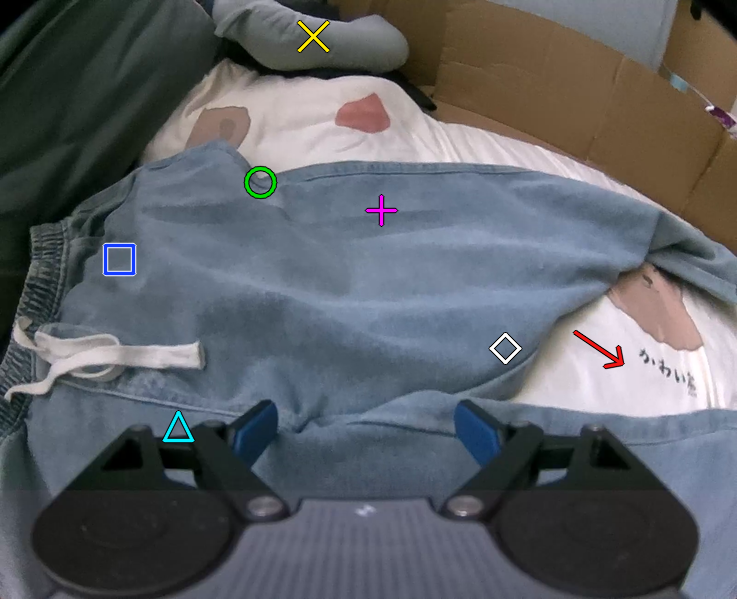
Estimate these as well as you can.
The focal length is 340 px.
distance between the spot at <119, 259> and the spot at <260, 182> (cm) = 15.2
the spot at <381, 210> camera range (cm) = 29.3
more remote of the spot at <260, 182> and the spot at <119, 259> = spot at <260, 182>
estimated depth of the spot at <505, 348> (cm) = 22.3
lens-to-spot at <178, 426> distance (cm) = 17.4
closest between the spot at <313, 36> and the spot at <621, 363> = spot at <621, 363>
